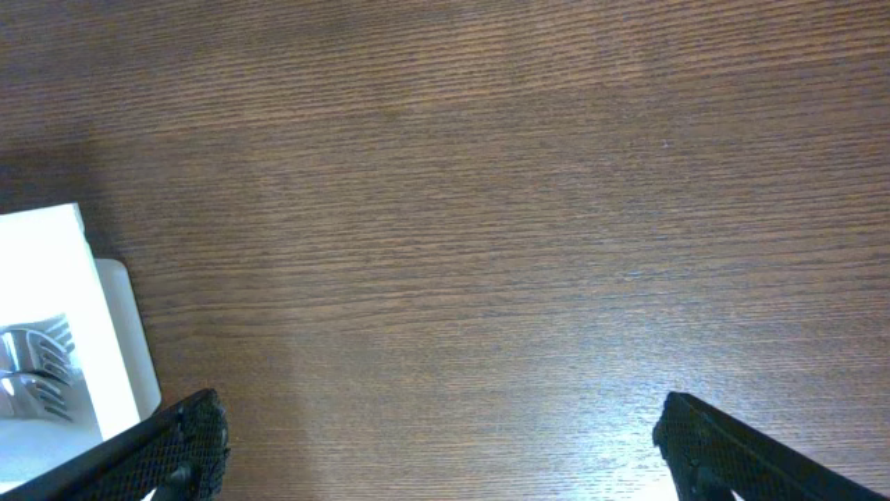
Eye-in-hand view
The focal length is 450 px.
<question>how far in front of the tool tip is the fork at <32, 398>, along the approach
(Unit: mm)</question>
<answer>106 millimetres</answer>
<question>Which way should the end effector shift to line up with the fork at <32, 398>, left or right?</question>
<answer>Left</answer>
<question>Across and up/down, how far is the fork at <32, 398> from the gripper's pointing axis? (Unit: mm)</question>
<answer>213 millimetres to the left, then 96 millimetres down</answer>
